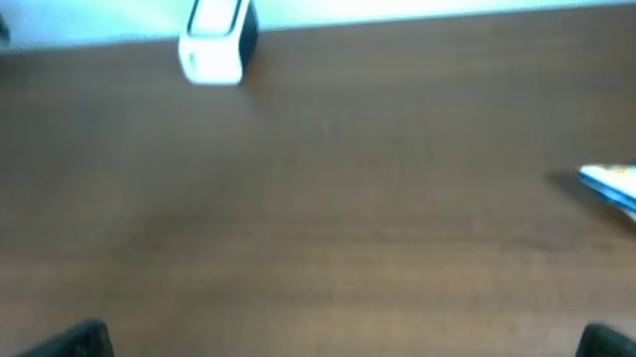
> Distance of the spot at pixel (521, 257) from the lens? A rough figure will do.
approximately 44 cm
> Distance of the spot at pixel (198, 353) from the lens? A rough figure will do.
approximately 43 cm
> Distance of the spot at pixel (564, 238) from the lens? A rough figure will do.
approximately 44 cm
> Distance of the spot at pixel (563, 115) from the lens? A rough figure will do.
approximately 55 cm
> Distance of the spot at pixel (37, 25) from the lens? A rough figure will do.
approximately 82 cm
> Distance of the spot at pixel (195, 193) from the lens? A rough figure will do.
approximately 56 cm
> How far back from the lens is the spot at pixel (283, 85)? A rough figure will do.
approximately 67 cm
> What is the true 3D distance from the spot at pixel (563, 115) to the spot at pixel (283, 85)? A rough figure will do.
approximately 36 cm
